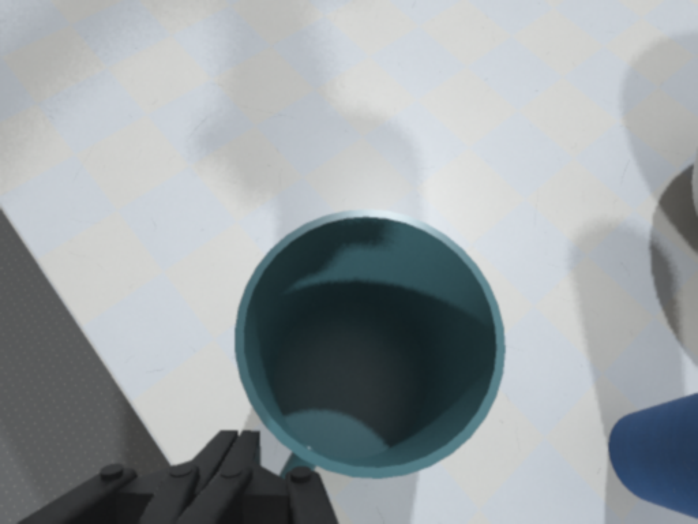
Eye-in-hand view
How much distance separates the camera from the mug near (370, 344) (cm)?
Approx. 25.6 cm
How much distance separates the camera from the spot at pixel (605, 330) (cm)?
Approx. 27.1 cm
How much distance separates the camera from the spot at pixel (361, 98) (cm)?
Approx. 32.7 cm
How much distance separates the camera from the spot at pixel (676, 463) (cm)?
Approx. 19.0 cm
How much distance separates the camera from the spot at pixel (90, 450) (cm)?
Approx. 79.0 cm
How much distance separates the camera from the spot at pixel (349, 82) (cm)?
Approx. 33.2 cm
